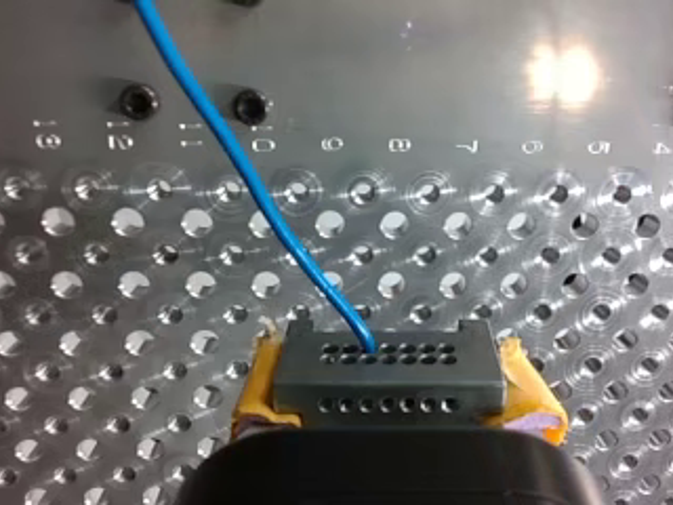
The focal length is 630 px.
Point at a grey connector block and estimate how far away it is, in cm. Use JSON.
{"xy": [392, 365], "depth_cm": 11.4}
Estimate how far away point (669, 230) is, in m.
0.203
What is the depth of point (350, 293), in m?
0.203
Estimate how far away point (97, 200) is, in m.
0.186
